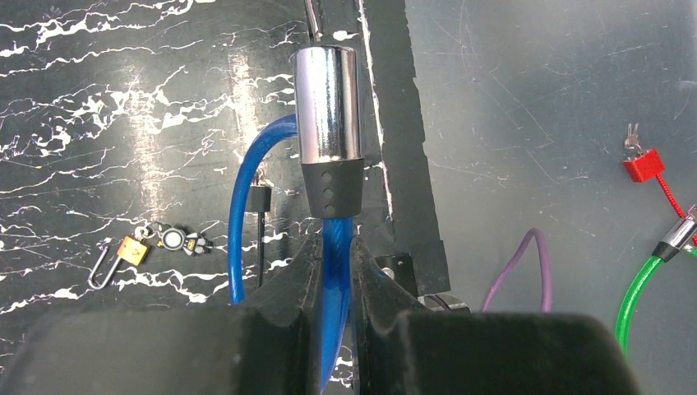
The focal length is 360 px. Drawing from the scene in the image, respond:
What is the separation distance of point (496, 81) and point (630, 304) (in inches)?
12.92

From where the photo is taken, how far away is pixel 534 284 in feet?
1.462

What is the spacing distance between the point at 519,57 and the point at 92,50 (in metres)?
0.527

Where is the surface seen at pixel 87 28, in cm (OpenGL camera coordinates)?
(-31.1, 21.0, -42.8)

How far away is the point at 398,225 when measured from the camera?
440 millimetres

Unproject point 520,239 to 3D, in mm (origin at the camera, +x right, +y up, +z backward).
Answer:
(225, -48, -444)

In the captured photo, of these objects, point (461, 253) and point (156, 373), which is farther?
point (461, 253)

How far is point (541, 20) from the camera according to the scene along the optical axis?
44.2 cm

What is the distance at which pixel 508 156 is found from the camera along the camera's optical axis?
0.443m

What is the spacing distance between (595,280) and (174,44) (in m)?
0.604

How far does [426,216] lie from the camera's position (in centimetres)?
44.1

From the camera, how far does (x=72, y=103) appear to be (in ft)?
1.407

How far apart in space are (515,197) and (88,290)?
542mm

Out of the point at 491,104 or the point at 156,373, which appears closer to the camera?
the point at 156,373

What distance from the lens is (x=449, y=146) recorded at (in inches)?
17.34

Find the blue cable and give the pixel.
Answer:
(238, 222)

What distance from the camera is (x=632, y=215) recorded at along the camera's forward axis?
44.8cm

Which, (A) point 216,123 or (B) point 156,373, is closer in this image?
(B) point 156,373
